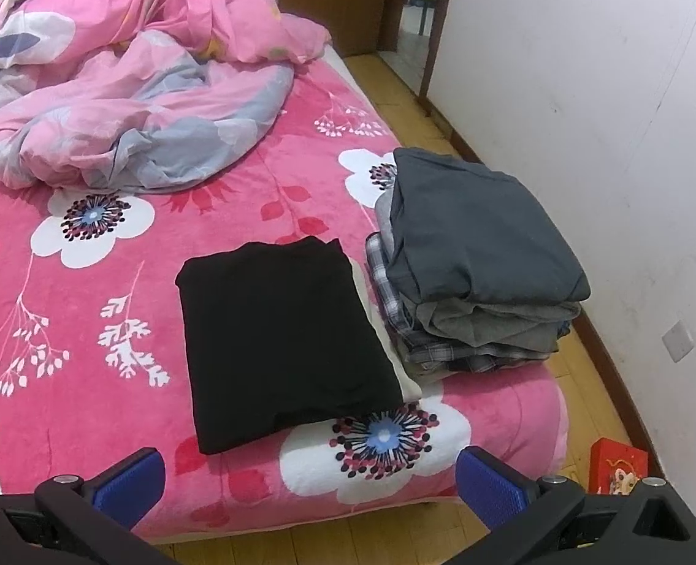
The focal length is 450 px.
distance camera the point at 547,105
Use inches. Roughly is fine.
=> ~53 inches
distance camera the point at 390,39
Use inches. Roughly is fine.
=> ~104 inches
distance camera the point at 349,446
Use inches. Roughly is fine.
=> ~20 inches
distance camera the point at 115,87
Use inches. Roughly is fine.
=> ~33 inches
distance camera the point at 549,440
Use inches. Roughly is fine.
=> ~24 inches
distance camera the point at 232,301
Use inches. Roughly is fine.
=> ~22 inches
